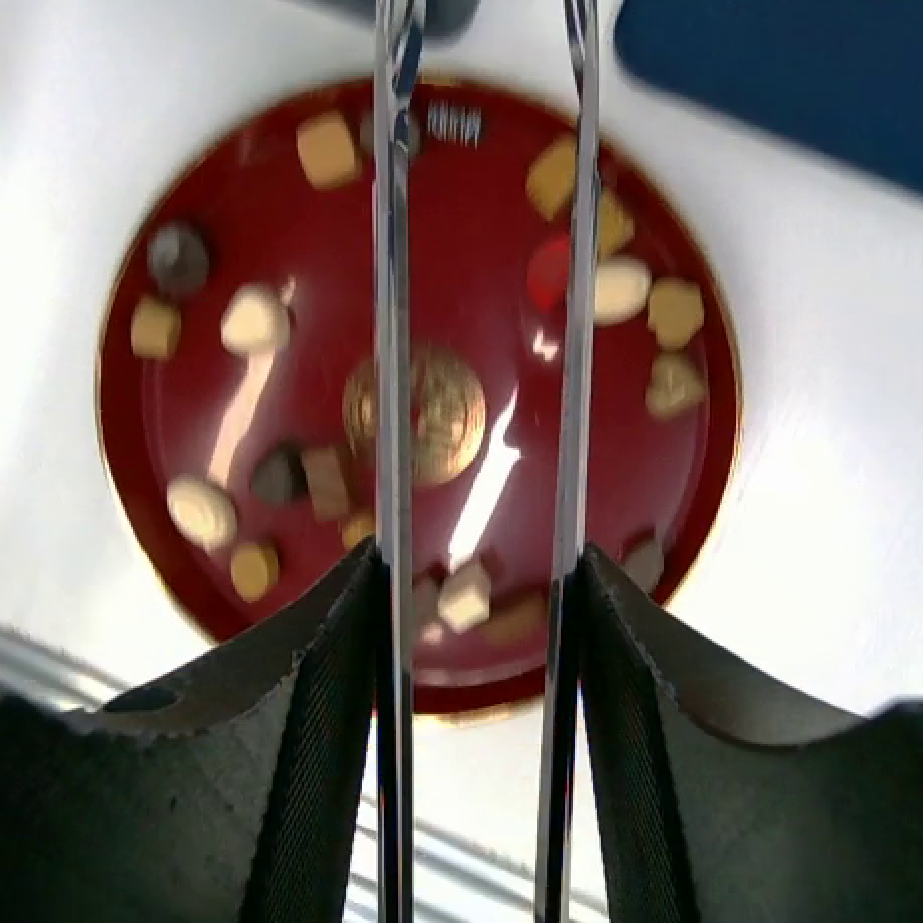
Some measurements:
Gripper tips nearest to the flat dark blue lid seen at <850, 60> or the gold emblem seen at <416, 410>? the gold emblem
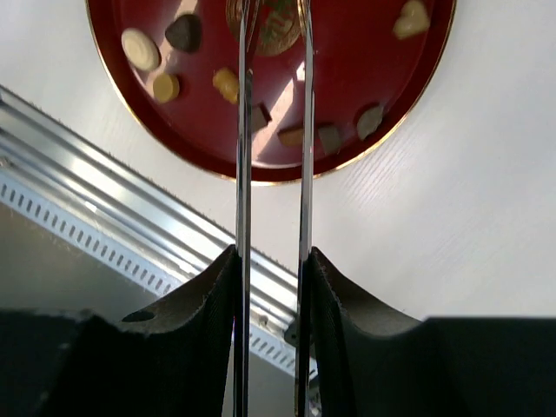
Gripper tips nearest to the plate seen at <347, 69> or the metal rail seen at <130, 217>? the plate
